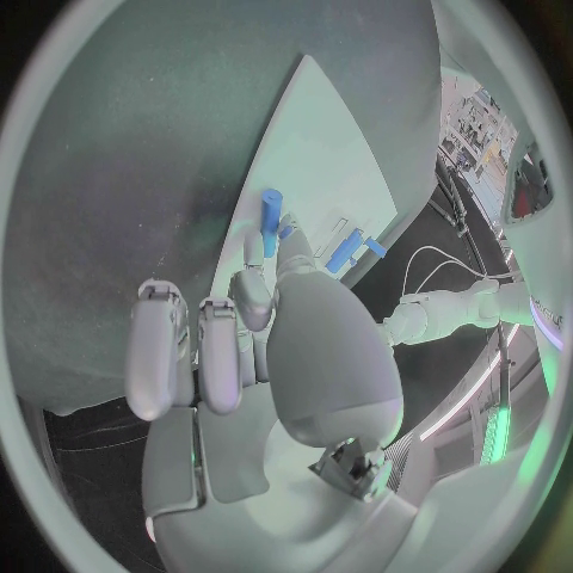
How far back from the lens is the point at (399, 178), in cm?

About 20.3 centimetres.

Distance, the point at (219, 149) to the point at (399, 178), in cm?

Best guess: 27.6 centimetres.

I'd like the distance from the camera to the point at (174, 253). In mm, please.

Roughly 106 millimetres.

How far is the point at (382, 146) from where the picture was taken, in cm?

12.9 centimetres, roughly.

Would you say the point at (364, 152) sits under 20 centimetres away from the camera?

yes

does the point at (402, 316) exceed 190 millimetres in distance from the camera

yes

